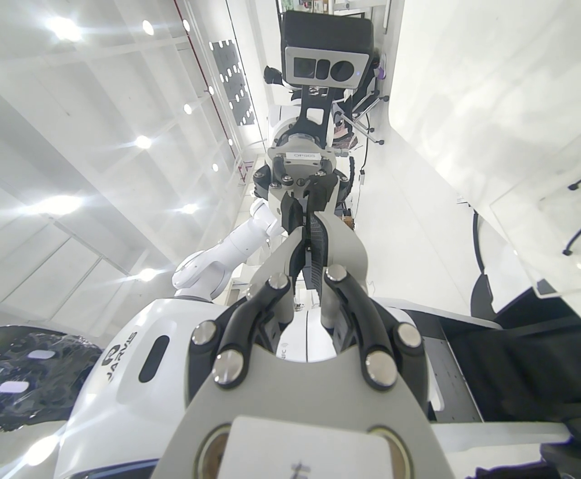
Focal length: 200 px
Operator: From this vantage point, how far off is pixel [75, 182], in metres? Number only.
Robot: 3.53
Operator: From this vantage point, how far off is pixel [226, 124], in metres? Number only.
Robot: 6.54
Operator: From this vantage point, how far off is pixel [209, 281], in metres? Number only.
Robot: 0.56
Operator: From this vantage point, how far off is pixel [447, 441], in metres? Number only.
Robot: 0.30
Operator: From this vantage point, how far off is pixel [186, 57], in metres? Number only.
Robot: 5.42
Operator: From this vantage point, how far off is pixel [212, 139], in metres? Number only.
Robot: 6.12
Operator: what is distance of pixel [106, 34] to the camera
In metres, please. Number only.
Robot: 3.79
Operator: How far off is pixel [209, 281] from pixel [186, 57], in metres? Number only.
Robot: 7.33
